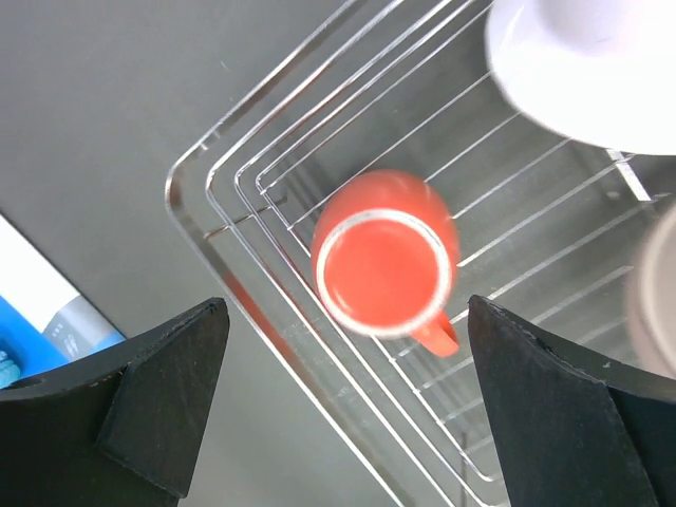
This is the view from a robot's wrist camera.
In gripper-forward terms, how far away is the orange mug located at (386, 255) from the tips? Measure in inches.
1.2
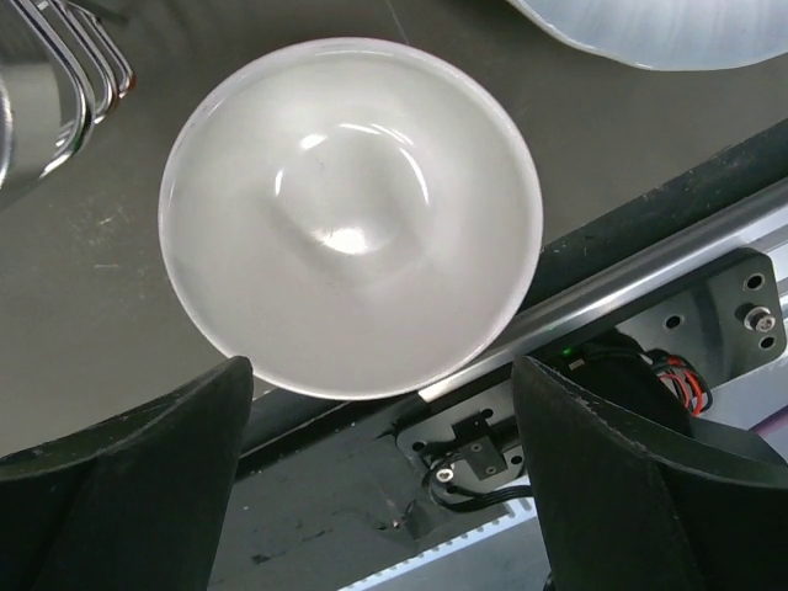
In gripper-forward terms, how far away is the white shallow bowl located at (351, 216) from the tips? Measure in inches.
2.7
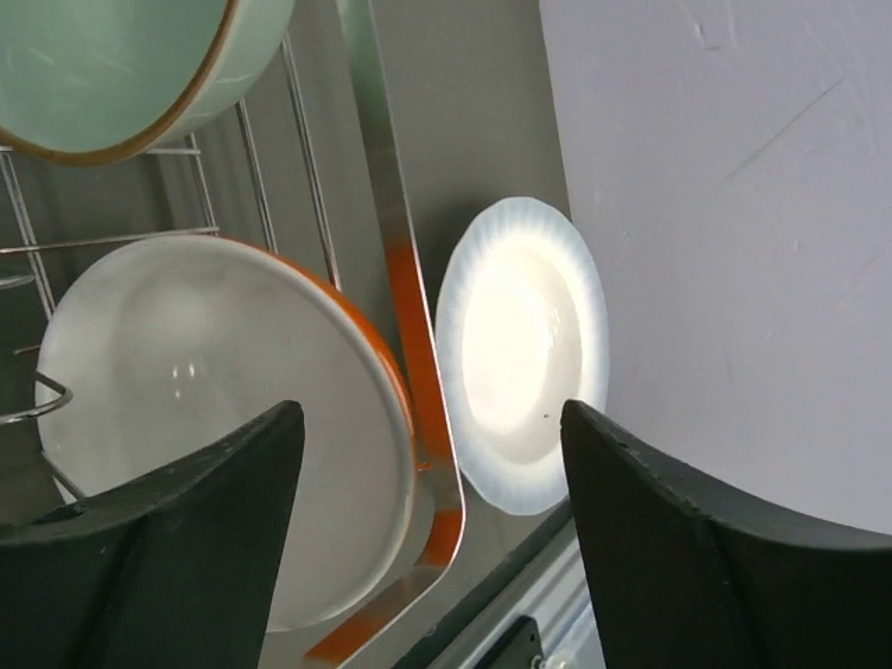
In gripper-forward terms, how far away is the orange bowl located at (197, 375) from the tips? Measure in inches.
1.0
